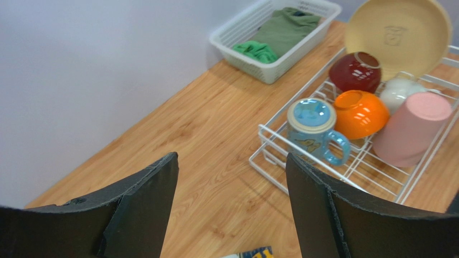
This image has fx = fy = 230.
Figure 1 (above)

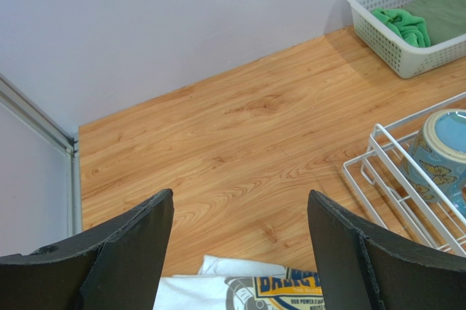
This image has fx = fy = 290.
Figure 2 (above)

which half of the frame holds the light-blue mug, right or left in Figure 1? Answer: Right.
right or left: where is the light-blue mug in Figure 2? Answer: Right.
